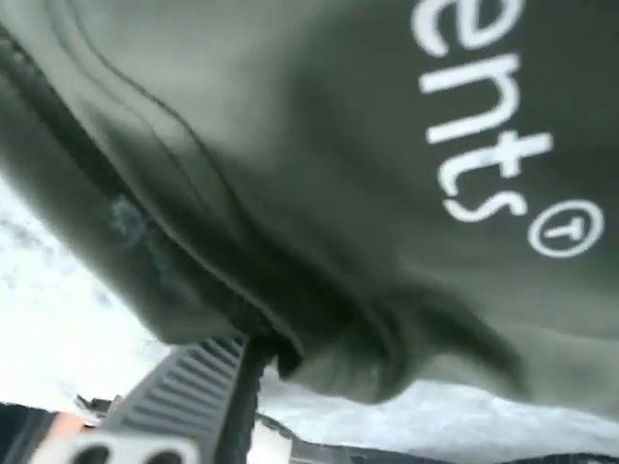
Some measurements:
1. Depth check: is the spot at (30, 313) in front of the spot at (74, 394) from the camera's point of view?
Yes
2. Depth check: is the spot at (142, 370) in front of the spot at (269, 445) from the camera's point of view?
Yes
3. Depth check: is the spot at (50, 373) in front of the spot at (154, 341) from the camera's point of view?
No
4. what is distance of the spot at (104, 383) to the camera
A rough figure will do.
21 cm.
